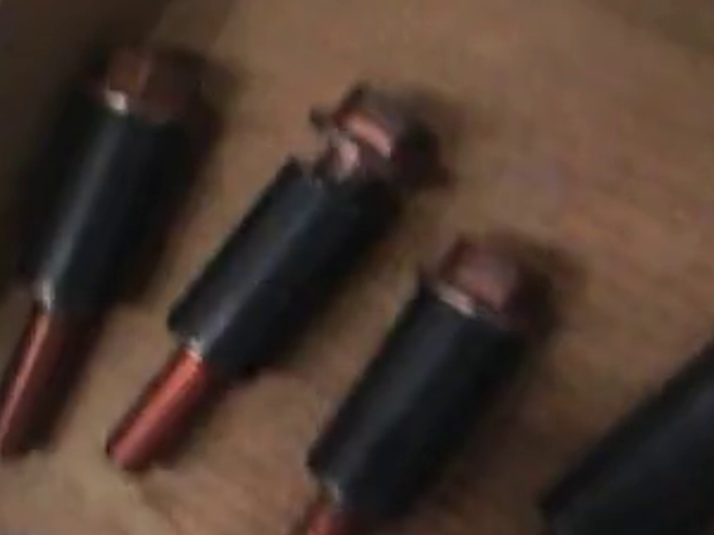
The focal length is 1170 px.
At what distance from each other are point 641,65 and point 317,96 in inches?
1.97

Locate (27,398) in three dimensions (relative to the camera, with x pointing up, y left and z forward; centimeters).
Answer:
(-2.3, 5.7, 19.7)

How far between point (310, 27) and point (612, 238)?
0.196 feet

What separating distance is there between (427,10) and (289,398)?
0.218 ft

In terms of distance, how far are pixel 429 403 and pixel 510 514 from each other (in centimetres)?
2.5

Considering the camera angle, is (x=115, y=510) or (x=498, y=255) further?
(x=115, y=510)

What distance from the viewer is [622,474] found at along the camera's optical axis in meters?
0.167

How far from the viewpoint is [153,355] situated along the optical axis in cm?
20.0

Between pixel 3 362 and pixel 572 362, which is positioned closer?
pixel 572 362

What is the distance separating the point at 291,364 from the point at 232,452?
0.018m

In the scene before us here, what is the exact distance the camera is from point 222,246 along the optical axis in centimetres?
18.5

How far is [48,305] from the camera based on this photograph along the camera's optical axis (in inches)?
7.48

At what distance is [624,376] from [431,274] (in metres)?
0.033

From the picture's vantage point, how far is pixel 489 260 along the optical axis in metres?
0.179

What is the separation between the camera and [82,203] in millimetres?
188

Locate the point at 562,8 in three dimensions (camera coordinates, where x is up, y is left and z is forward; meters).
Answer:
(0.040, -0.031, 0.187)

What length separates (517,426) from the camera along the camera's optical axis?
7.28 inches

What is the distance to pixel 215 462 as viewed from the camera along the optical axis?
196mm

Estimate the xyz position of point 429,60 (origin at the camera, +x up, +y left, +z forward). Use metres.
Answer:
(0.033, -0.011, 0.192)

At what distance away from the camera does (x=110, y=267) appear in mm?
190
